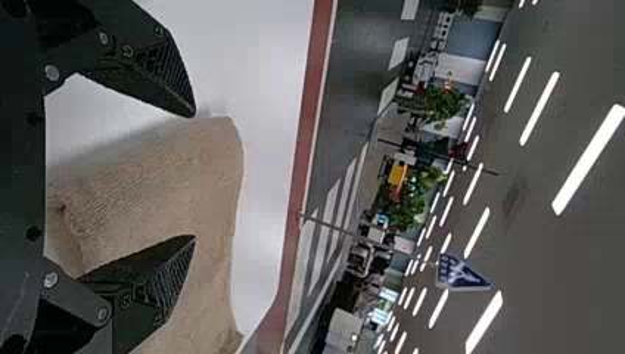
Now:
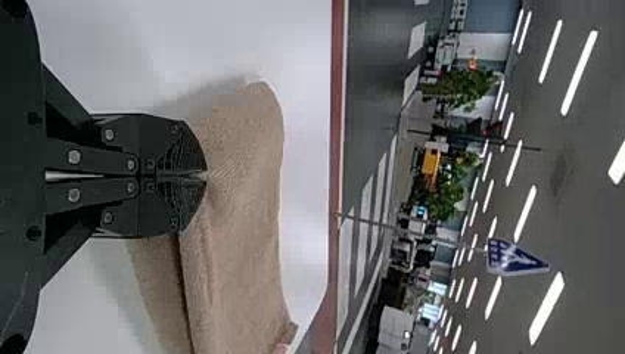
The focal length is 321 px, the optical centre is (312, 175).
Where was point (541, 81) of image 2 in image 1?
[506, 110]
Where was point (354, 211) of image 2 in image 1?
[317, 213]
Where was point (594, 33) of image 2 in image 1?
[556, 74]
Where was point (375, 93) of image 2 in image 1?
[352, 99]
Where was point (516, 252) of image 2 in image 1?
[463, 270]
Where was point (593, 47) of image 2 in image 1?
[554, 87]
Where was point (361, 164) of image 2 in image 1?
[330, 167]
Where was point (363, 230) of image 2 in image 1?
[324, 233]
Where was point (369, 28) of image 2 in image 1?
[354, 35]
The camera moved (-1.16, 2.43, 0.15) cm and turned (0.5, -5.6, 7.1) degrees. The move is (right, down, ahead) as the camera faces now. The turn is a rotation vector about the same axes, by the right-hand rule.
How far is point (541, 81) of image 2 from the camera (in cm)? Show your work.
In image 1: (506, 110)
Lens distortion: small
Without the rotation = (506, 110) rotated by (-0.5, 5.6, -7.1) degrees = (541, 82)
Disparity in y = 82 - 81 = 1 px, too small to triangulate
Estimated depth: about 707.1 cm
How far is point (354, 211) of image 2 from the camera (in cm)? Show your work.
In image 1: (317, 213)
Lens distortion: small
Without the rotation = (317, 213) rotated by (-0.5, 5.6, -7.1) degrees = (353, 213)
Disparity in y = 213 - 211 = 2 px, too small to triangulate
Estimated depth: about 447.4 cm
